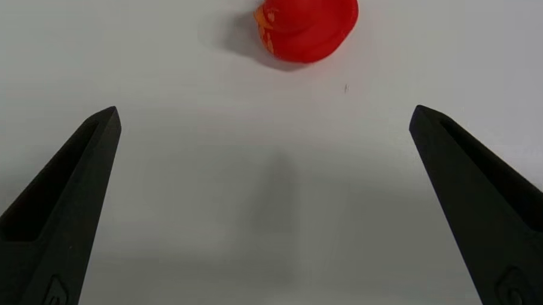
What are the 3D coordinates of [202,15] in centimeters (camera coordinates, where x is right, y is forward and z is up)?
(-3.9, 21.3, 7.8)

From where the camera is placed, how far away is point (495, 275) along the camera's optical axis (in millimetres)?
88

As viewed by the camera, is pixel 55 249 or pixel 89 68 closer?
pixel 55 249

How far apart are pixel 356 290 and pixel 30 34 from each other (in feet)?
0.740

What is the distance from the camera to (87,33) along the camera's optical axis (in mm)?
211

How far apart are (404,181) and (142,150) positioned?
135 millimetres

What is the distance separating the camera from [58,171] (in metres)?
0.089

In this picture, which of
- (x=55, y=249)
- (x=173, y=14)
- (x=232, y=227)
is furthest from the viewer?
(x=173, y=14)

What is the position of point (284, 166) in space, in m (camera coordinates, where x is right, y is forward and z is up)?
(0.006, 0.199, -0.007)

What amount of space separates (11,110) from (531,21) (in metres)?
0.289

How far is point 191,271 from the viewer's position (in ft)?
0.619

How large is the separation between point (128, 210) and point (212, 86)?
0.079 m

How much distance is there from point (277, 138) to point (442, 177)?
0.102m

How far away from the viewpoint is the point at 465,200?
9.9 centimetres

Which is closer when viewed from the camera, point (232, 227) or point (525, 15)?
point (232, 227)

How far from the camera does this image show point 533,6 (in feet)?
0.711

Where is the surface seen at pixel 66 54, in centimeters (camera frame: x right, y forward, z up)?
(-11.7, 20.8, 5.6)

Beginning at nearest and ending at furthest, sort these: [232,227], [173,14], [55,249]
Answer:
[55,249] < [232,227] < [173,14]

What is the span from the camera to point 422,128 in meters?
0.120

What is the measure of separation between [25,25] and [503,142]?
270mm

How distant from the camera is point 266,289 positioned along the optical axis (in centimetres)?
18.8

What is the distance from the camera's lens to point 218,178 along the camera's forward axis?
0.646 feet

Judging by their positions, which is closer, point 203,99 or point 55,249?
point 55,249
